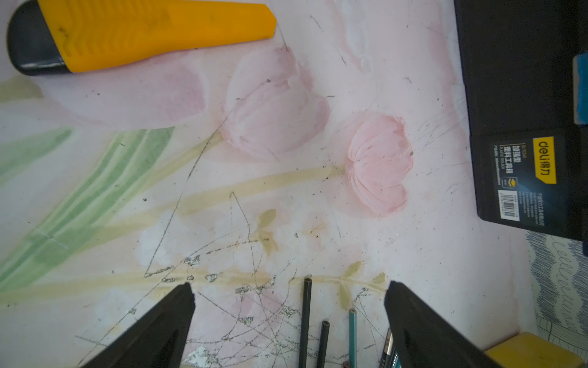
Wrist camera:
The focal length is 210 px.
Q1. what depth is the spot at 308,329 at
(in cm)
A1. 19.4

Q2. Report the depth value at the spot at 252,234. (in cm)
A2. 17.3

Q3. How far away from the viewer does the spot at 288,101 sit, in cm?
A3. 18.4

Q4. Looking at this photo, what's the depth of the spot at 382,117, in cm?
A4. 23.4

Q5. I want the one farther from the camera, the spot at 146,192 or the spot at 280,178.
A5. spot at 280,178

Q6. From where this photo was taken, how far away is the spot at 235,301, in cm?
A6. 16.9

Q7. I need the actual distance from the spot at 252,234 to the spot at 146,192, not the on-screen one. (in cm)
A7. 8.1

